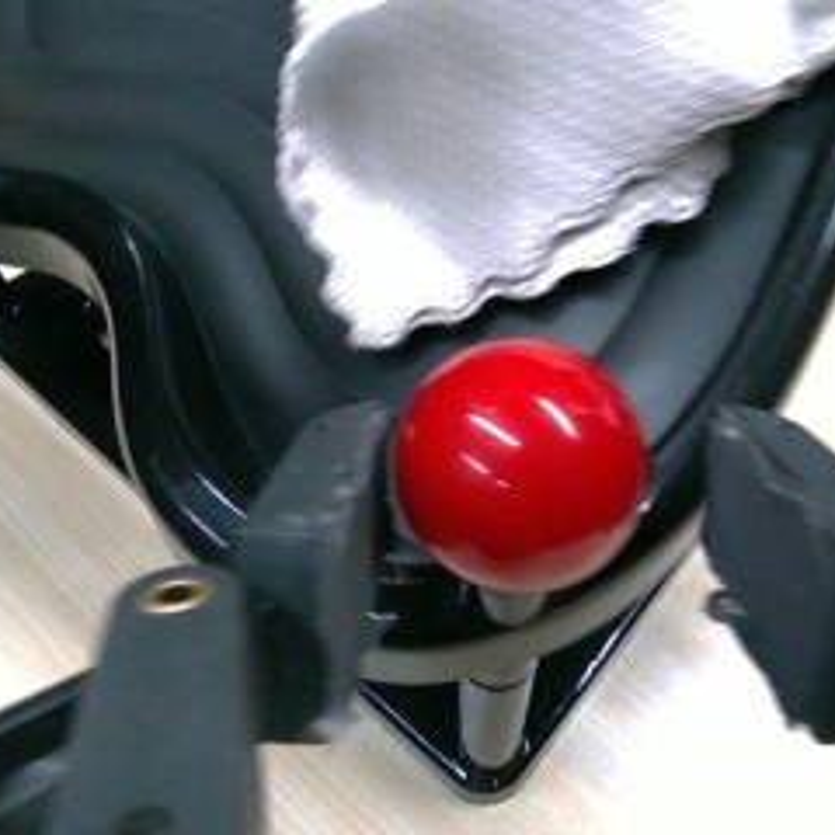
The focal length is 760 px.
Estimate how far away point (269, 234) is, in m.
0.168
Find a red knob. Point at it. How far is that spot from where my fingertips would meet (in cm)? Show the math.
Where the fingertips would meet: at (541, 475), depth ~ 11.2 cm
Red knob: at (523, 464), depth ~ 8.9 cm
Forward = object depth - fingertip depth = 8.9 - 11.2 = -2.3 cm
Right of the fingertips ~ -0.4 cm
Down from the fingertips ~ -0.3 cm
Straight-line distance = sqrt(forward**2 + right**2 + down**2) = sqrt((-2.3)**2 + (-0.4)**2 + (-0.3)**2) = 2.4 cm
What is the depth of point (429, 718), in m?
0.198
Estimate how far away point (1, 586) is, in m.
0.235
